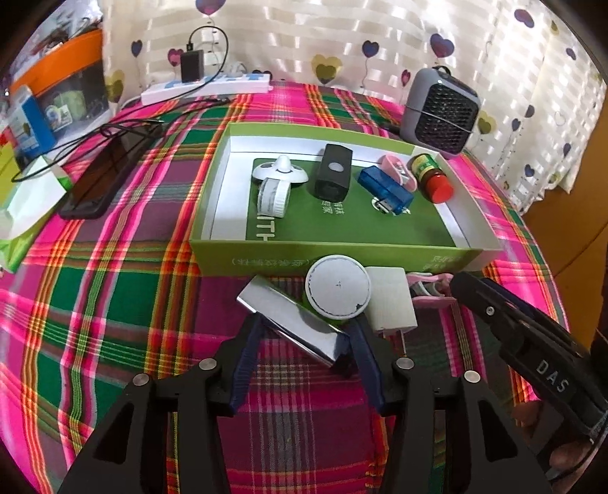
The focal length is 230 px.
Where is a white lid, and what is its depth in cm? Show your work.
Location: (273, 198)
Edge pixels: (270, 216), (276, 179)
Apparent size = √((276 - 270)² + (216 - 179)²) = 37 px
Actual size ≈ 2.6 cm
Distance = focal length · actual size / apparent size = 230 · 2.6 / 37 = 16.2 cm
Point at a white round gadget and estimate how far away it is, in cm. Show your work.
Location: (336, 285)
Edge pixels: (304, 287), (371, 287)
Apparent size = 371 - 304 = 67 px
Actual size ≈ 3.4 cm
Distance = focal length · actual size / apparent size = 230 · 3.4 / 67 = 11.7 cm
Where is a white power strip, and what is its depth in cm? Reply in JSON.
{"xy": [250, 83], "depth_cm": 32.1}
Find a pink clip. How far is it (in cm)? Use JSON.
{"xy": [391, 165], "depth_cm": 21.3}
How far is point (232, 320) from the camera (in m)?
0.126
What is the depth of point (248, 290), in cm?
12.7
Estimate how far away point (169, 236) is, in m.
0.150
